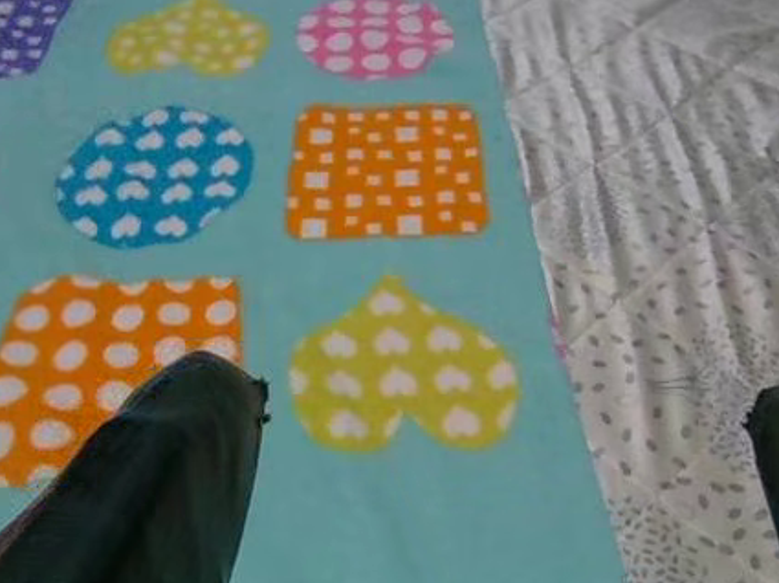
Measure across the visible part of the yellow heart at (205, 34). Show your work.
True size: about 12.4 cm
Edges: (116, 30), (268, 37)
Size in the image = sqrt((268 - 116)^2 + (37 - 30)^2) = 152 px
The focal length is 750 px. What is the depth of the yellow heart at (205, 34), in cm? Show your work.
Distance = focal length * true size / size in the image = 750 * 12.4 / 152 = 61.2 cm
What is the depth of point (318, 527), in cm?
36.7
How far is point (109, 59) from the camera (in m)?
0.590
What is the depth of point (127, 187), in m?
0.504
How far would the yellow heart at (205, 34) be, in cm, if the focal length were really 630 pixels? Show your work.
Distance = focal length * true size / size in the image = 630 * 12.4 / 152 = 51.4 cm
